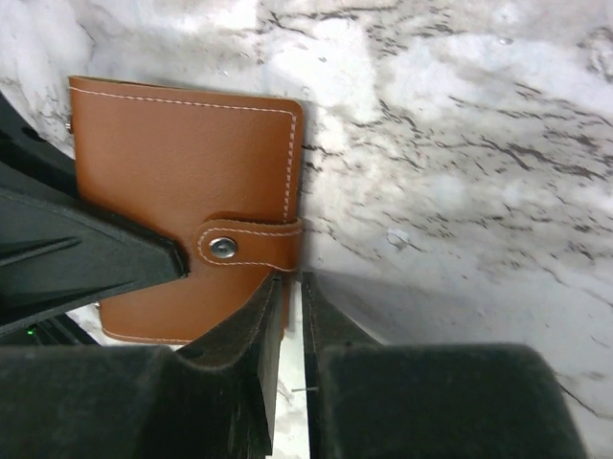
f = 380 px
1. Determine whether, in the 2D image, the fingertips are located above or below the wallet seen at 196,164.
Below
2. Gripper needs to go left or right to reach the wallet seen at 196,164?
Left
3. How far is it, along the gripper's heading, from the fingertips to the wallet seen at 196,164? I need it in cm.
1.8cm
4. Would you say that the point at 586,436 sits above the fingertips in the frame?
No
